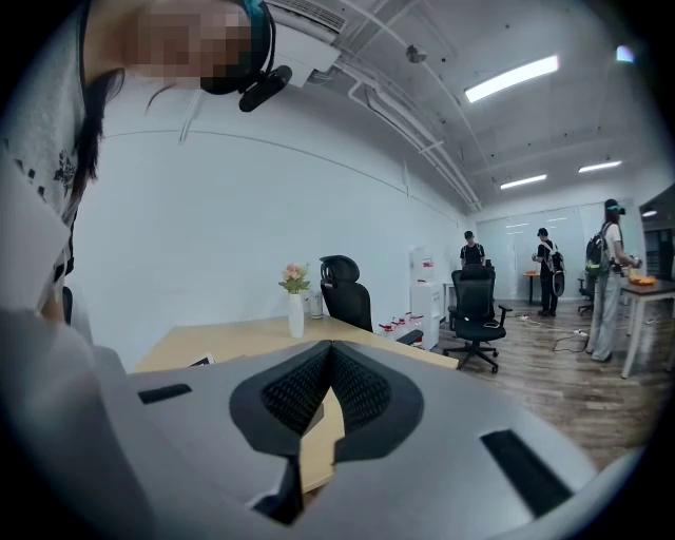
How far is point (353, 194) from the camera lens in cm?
154.9

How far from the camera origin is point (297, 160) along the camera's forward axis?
1.225m

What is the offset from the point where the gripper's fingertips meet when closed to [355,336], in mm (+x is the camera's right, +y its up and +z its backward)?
(107, -301, -609)

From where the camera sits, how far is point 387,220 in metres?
1.819

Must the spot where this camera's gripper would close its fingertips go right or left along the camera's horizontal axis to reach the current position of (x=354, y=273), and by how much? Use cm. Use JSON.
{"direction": "right", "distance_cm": 11.4}

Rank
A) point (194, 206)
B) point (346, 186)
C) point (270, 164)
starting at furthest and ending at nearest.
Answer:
point (346, 186) > point (270, 164) > point (194, 206)

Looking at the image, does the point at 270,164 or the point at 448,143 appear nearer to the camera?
the point at 270,164

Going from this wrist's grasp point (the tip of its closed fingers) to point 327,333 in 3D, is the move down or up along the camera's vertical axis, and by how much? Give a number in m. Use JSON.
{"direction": "down", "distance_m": 0.307}

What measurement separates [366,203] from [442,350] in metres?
2.048

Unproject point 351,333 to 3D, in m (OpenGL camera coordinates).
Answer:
(0.085, -0.358, -0.760)

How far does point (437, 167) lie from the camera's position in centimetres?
225.6

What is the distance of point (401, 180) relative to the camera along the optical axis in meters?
2.109

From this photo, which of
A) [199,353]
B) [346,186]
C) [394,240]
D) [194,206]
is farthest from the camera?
[394,240]

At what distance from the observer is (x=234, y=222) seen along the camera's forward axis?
3.094ft

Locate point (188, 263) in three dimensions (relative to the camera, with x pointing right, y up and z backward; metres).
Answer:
(-0.899, -0.001, -0.771)

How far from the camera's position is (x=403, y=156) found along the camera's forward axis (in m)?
2.266

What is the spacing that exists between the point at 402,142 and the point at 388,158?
839mm

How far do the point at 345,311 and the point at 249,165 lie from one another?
1.250 metres

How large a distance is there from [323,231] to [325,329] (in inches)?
31.46

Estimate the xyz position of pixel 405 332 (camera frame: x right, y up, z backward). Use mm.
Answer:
(755, -748, -1541)

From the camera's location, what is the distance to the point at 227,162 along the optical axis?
2.989 ft

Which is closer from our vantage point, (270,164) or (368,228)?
(270,164)

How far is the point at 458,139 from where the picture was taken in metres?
2.424

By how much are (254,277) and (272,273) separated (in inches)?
4.97

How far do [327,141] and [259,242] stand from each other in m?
1.261

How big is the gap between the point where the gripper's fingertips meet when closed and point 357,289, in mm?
695

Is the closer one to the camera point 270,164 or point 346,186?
point 270,164
